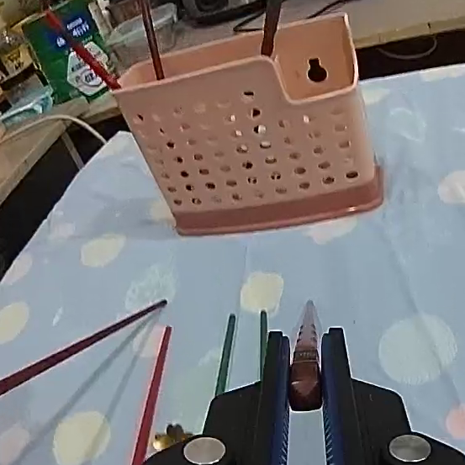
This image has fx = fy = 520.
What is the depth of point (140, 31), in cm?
91.8
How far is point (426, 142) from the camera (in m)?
0.468
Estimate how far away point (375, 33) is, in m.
0.700
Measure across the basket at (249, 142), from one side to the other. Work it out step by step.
Actual size ≈ 16.0 cm
Opposite edges: (227, 39), (270, 227)
Apparent size = √((270 − 227)² + (227 − 39)²) = 193 px
